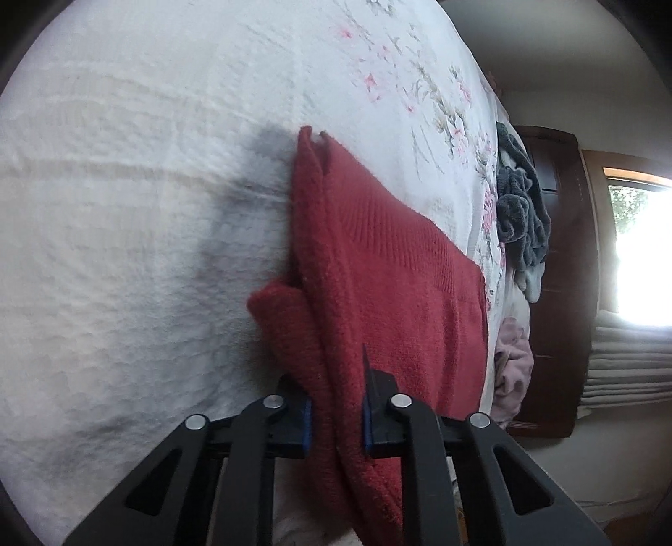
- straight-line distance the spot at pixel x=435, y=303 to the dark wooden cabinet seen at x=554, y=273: 49.8 inches.
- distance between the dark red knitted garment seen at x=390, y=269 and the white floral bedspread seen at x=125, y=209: 6.1 inches.
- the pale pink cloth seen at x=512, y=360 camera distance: 29.0 inches.
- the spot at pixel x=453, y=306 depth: 10.4 inches.
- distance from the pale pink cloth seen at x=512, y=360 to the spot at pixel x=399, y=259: 33.5 inches.
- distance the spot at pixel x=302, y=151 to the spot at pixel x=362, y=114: 3.7 inches.
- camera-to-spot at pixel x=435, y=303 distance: 9.1 inches.
